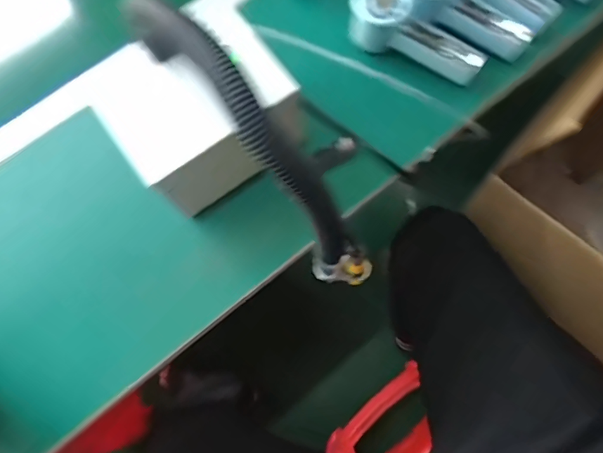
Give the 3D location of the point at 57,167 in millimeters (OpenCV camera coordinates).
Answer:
(-304, -73, 578)

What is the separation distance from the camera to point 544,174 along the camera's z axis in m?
1.020

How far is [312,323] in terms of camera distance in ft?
4.446

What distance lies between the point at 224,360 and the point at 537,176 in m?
0.970

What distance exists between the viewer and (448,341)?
0.607 m

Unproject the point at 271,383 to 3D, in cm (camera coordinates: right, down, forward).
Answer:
(-8.7, 46.4, 135.3)

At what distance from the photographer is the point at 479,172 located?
0.989 metres

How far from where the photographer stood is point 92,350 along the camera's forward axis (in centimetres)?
57.3

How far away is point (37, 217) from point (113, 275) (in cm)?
11.4

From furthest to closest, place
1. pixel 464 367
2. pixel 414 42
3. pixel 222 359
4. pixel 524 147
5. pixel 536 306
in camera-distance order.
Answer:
pixel 222 359
pixel 524 147
pixel 536 306
pixel 464 367
pixel 414 42

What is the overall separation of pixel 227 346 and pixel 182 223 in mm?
803

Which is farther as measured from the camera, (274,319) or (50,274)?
(274,319)

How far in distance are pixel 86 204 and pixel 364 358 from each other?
3.242 ft

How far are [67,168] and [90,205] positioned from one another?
5.2cm

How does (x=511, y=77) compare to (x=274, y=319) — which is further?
(x=274, y=319)

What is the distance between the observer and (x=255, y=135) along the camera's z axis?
0.310m

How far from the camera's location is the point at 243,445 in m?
0.673

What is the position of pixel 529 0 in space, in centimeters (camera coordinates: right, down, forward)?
(25.7, -25.4, 49.4)

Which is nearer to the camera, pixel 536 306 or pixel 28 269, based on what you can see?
pixel 28 269

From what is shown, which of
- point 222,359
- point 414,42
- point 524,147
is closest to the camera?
point 414,42

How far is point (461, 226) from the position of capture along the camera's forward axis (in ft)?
2.363

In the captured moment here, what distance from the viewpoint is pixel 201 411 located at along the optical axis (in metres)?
0.707

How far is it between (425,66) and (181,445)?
23.54 inches
